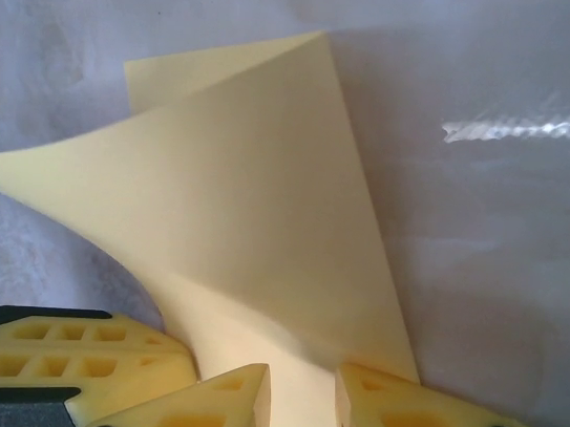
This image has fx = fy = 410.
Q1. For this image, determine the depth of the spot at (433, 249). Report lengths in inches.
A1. About 2.7 inches

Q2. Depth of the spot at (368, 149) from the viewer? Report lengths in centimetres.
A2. About 7.3 centimetres

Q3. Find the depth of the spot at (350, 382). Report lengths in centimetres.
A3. About 7.7 centimetres

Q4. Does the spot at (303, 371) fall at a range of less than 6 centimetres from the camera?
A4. Nope

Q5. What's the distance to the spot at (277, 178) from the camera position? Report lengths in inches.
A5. About 3.5 inches

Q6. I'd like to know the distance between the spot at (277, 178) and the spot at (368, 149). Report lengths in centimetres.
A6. About 2.3 centimetres

